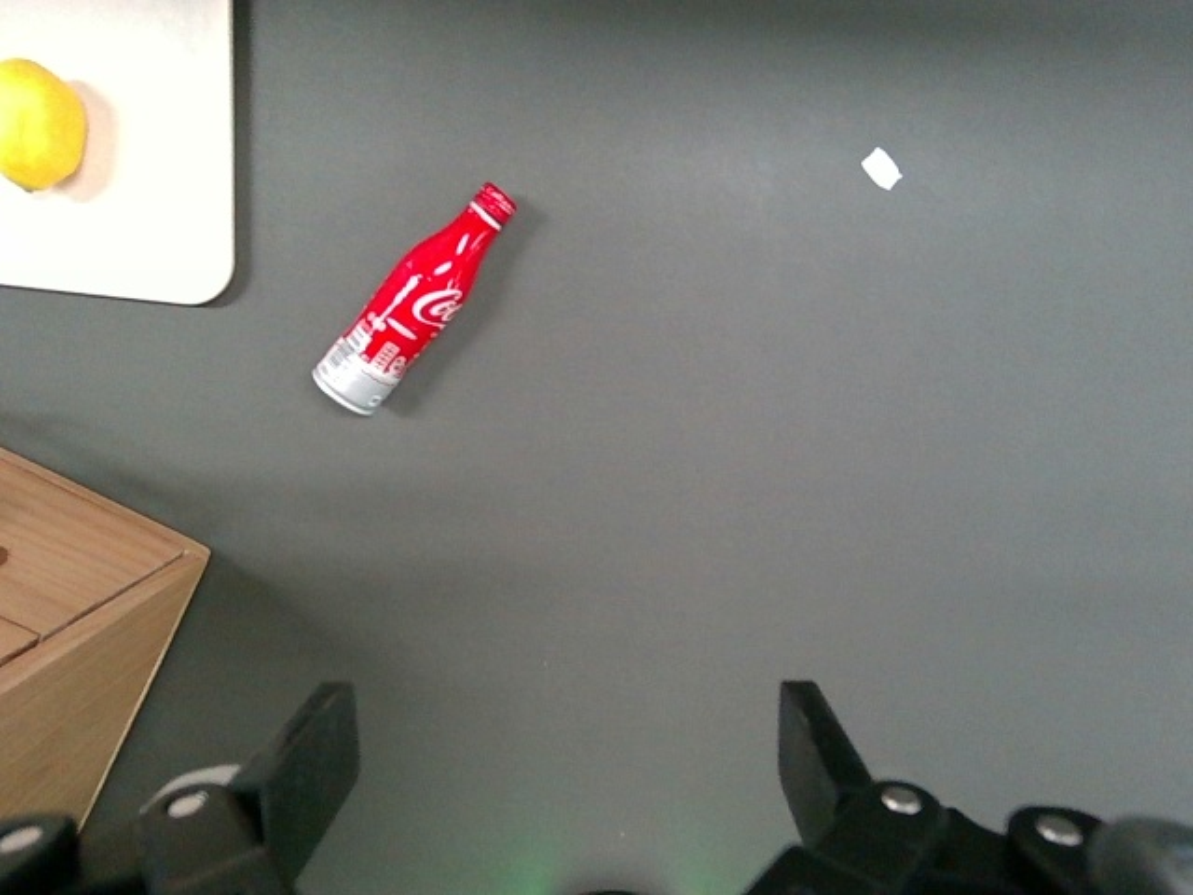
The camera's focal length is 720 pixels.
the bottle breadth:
50mm
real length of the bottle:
186mm
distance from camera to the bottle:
491mm
